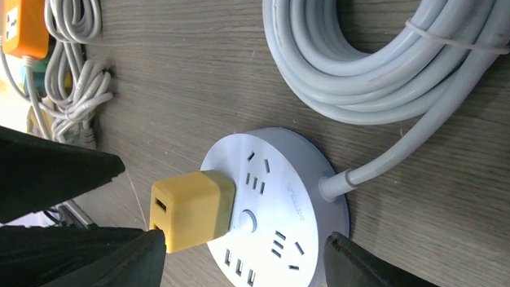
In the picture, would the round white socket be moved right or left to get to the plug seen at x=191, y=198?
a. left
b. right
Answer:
a
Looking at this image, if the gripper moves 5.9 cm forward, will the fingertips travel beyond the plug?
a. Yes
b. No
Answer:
a
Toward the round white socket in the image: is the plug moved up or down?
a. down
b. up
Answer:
a
